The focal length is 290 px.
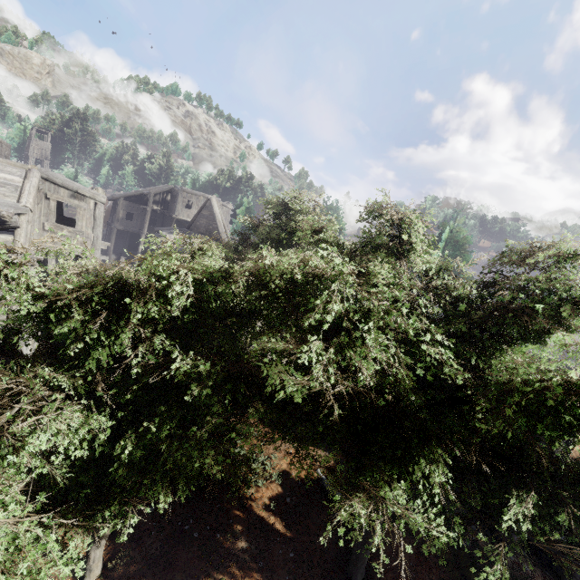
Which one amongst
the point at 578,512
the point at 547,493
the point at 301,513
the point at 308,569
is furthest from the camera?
the point at 301,513

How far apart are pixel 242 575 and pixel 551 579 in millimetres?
9047

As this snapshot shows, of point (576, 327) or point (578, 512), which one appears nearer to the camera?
point (576, 327)

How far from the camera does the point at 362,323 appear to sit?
3.95 meters

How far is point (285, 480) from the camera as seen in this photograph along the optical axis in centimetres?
917

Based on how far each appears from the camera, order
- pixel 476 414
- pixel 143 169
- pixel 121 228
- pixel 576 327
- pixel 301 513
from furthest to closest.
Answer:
pixel 143 169
pixel 121 228
pixel 301 513
pixel 476 414
pixel 576 327

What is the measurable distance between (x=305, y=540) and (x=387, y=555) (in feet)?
6.83

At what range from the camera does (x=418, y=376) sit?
18.0ft

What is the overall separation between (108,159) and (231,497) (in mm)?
92161

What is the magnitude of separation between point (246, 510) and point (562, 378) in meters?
8.39

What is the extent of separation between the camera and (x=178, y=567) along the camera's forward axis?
6.57m

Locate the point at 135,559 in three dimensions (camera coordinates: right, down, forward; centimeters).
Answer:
(-359, 626, 674)

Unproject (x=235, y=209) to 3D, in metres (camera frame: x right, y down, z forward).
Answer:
(-7.39, -10.81, 39.09)

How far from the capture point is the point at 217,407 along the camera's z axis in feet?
14.4

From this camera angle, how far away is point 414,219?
226 inches

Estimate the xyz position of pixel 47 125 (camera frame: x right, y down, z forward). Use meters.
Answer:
(-58.88, -39.95, 70.44)

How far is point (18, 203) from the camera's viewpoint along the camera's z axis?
32.0ft

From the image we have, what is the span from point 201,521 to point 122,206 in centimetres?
3301

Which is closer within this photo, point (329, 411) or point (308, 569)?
point (329, 411)

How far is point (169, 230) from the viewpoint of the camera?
24.6 meters

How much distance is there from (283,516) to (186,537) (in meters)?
2.56

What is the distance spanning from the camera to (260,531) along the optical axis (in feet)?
24.8
